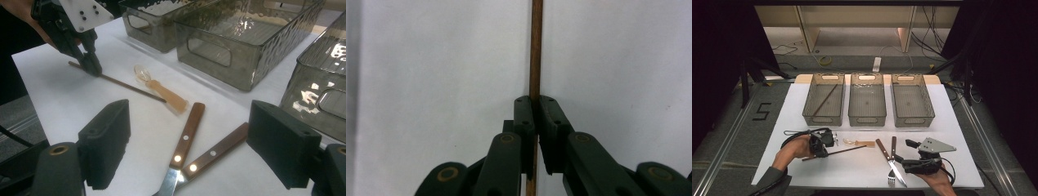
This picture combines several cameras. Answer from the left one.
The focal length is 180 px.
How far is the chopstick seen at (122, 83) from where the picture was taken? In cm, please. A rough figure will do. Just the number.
31
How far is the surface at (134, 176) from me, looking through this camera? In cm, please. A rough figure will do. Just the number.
19
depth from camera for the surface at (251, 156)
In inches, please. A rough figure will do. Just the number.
8
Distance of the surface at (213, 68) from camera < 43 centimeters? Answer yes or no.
yes
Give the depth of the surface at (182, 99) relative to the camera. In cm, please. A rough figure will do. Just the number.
26
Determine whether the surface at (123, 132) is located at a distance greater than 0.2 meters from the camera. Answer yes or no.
no
